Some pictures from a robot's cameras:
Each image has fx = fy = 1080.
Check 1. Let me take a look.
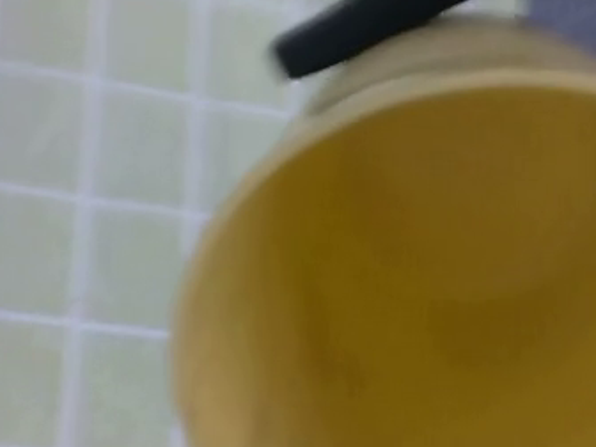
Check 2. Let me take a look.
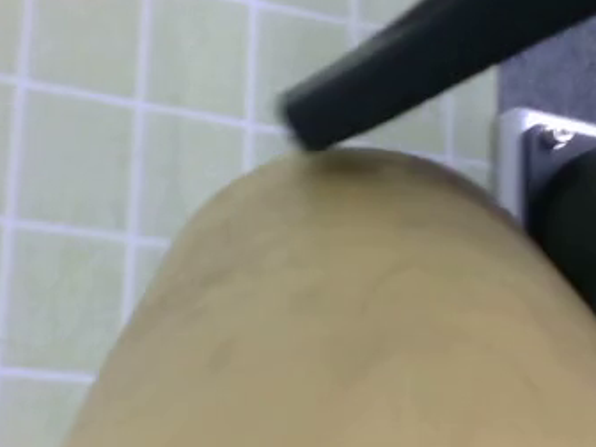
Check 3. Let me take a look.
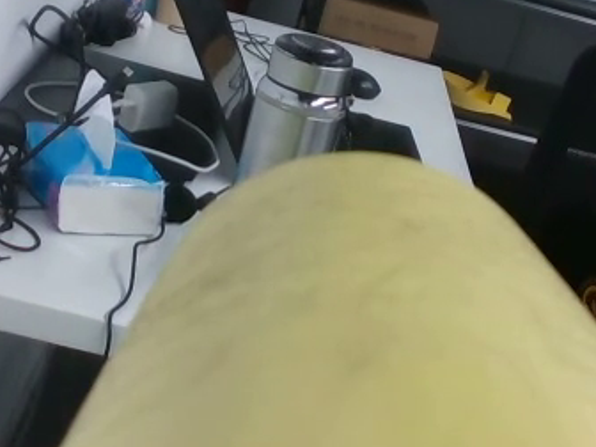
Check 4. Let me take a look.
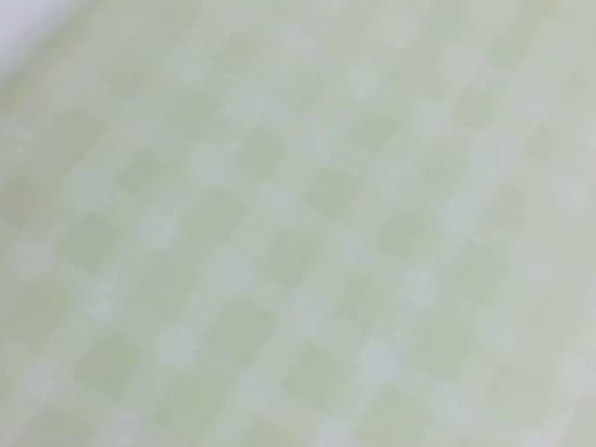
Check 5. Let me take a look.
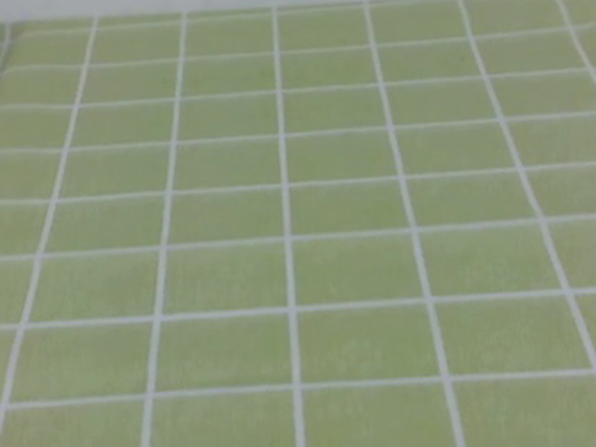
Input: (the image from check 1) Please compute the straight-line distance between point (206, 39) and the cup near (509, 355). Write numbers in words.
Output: twenty-nine centimetres
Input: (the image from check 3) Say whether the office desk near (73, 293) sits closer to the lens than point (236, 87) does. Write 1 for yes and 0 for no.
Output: 1
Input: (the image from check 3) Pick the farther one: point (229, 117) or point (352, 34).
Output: point (352, 34)
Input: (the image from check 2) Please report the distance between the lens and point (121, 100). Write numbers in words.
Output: thirty-eight centimetres
